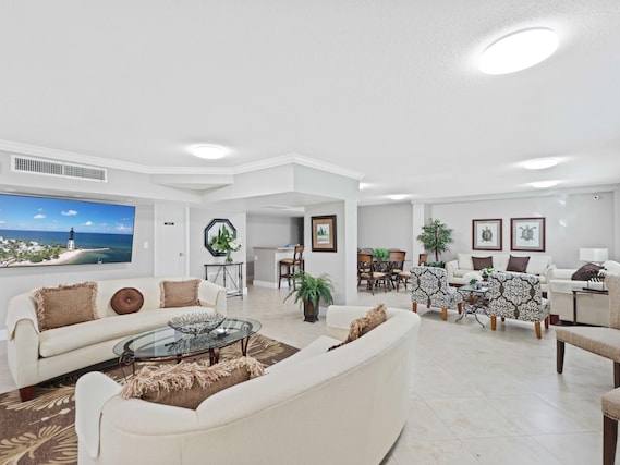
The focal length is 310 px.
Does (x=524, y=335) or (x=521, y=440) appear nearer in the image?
(x=521, y=440)

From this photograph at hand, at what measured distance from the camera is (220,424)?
98 cm

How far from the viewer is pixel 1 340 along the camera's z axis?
3.89m

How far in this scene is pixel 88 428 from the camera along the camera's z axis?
1.16 m

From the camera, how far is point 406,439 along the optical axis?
210 centimetres

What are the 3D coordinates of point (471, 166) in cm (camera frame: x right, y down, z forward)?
(247, -102, 484)

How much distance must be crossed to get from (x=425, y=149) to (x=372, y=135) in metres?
0.98

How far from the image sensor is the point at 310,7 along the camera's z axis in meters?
1.45

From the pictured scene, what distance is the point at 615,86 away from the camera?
2.33m

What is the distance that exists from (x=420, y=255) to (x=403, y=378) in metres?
7.26

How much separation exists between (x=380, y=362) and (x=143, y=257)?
495 centimetres

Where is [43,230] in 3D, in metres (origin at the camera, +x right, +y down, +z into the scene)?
(-3.65, -0.03, 4.01)

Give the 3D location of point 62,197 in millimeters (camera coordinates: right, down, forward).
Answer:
(-3506, -495, 4166)

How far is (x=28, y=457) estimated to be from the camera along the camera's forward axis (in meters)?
1.82

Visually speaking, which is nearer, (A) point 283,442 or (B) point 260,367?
(A) point 283,442

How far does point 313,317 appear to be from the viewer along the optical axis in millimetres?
4931

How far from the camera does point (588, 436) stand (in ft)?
7.13

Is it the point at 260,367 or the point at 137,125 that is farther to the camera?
the point at 137,125

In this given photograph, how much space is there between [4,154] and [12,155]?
0.21ft

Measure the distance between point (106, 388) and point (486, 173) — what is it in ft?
19.4

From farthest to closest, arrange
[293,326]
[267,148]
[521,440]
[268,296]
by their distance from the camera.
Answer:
[268,296] > [293,326] > [267,148] > [521,440]

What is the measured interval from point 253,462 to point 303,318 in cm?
412

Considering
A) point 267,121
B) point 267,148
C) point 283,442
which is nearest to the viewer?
point 283,442
